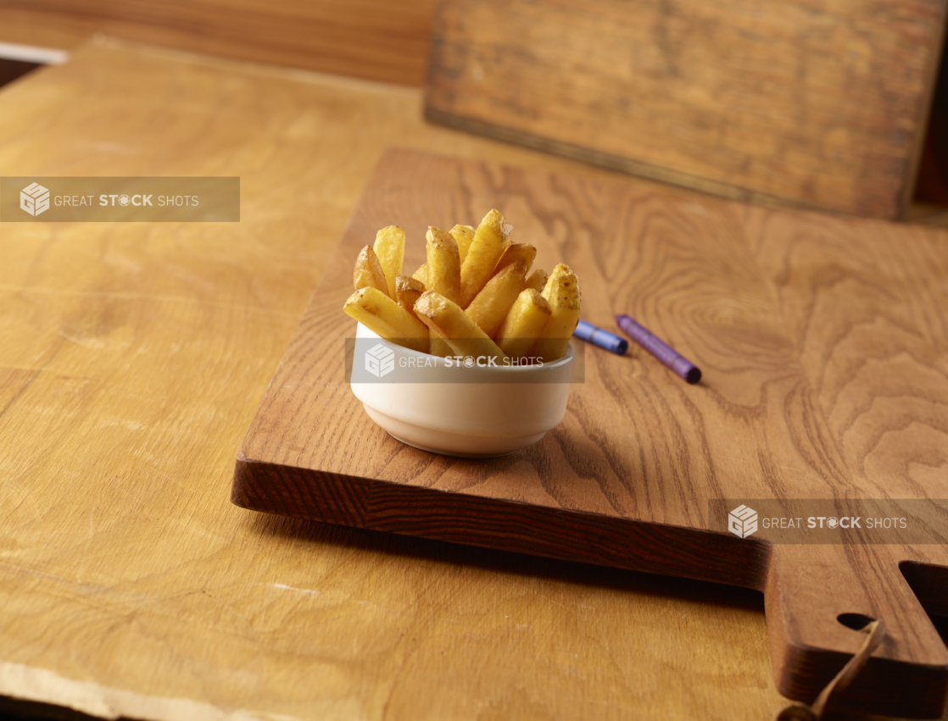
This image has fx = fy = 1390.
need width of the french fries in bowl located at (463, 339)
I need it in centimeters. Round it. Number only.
11
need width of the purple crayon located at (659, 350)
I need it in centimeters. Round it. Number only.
1
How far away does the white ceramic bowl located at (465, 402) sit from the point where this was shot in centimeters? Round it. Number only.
63
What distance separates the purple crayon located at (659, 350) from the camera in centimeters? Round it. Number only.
81
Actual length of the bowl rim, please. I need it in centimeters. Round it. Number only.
10
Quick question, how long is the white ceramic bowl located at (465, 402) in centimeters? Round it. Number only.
10
